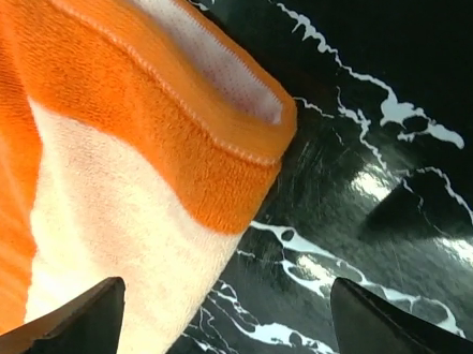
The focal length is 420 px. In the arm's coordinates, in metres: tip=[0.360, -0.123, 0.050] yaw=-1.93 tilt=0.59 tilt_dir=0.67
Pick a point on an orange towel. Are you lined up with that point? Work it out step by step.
Orange towel: at (123, 135)
Spot straight below the gripper: (274, 232)
Offset right in the picture ≈ -0.064 m
Offset up in the picture ≈ 0.036 m
Picture right, in the arm's axes = (cos(yaw), sin(yaw)) = (cos(-1.93), sin(-1.93)) = (-0.352, -0.936)
Picture up, in the arm's axes = (-sin(yaw), cos(yaw)) = (0.936, -0.352)
Move = offset right × picture right + offset up × picture up = -0.064 × (-0.352, -0.936) + 0.036 × (0.936, -0.352) = (0.056, 0.047) m
Target = tip + move = (0.360, -0.123) + (0.056, 0.047) = (0.416, -0.076) m
Distance to move = √(0.056² + 0.047²) = 0.073 m
Lined up (within 0.02 m)? 0.073 ≥ 0.02, so no
